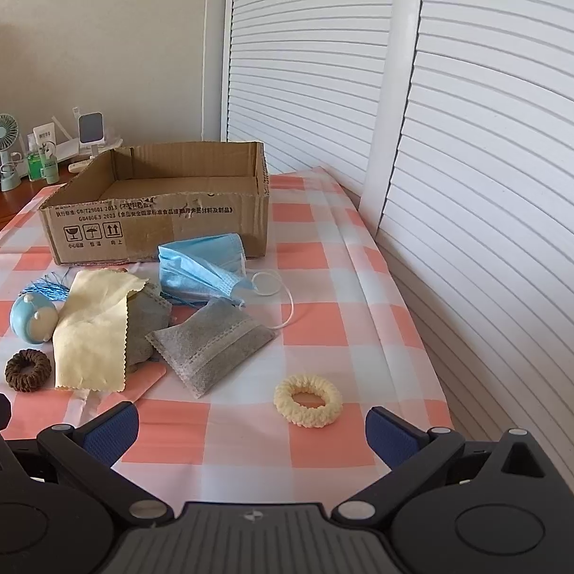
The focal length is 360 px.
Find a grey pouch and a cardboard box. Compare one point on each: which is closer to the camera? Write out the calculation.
Grey pouch: pixel (218, 337), depth ≈ 27.2 cm
Cardboard box: pixel (97, 223), depth ≈ 33.2 cm
Depths: 27.2 < 33.2
Closer to the camera: grey pouch
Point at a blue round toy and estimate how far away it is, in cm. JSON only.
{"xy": [34, 315], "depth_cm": 25.6}
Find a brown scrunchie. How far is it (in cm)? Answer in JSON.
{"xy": [26, 358], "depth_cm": 25.5}
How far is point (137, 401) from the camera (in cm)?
24.5
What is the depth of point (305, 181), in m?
0.551
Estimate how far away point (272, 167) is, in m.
0.819
